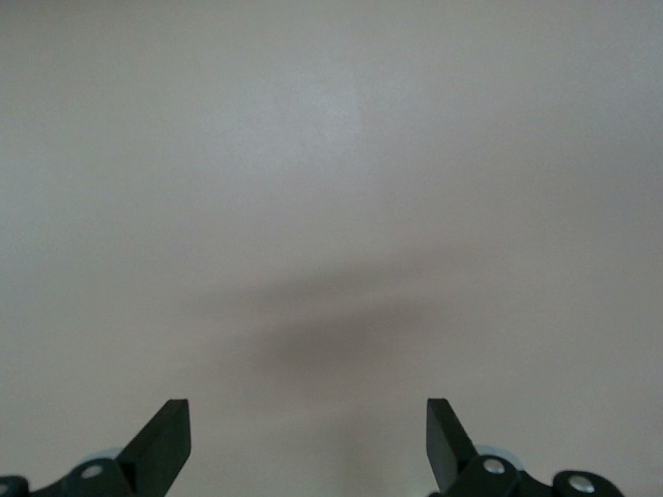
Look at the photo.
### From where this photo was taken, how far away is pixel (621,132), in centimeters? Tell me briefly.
Depth: 52.8cm.

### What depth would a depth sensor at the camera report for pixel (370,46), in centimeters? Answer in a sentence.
The depth is 50.4cm.

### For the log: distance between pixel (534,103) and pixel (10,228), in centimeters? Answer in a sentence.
I get 71.7cm.

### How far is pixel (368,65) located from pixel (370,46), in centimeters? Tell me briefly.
Roughly 2.4cm.

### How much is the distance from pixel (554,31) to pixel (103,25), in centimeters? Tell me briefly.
Around 56.7cm, point to point.

